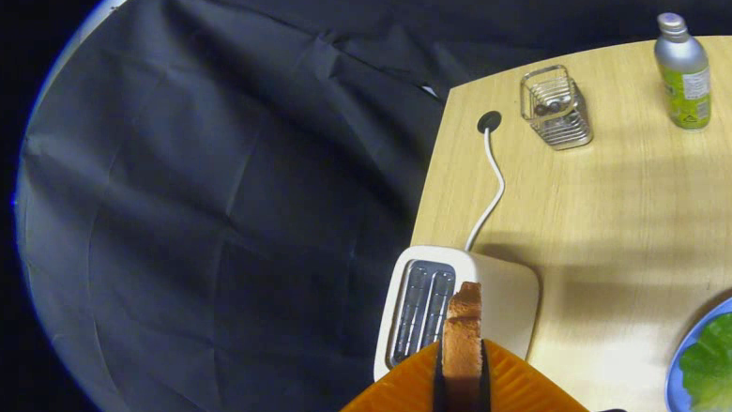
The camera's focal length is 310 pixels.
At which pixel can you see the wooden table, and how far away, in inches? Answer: (650, 218), 9.8 inches
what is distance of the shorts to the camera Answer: Not in frame.
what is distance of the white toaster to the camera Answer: Approximately 11.6 inches.
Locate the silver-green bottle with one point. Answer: (683, 71)
